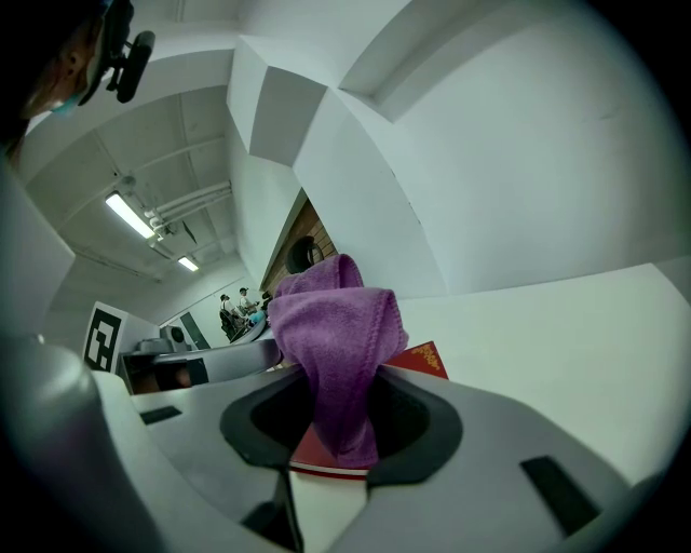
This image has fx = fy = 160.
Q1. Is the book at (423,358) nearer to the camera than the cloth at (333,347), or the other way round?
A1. the cloth

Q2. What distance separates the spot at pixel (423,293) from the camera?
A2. 46.4cm

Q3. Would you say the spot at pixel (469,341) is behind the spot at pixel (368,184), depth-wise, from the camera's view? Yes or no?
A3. no

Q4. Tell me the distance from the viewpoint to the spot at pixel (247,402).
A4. 5.1cm

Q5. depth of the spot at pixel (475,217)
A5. 27.6cm

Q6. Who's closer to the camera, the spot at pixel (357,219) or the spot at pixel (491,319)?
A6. the spot at pixel (491,319)

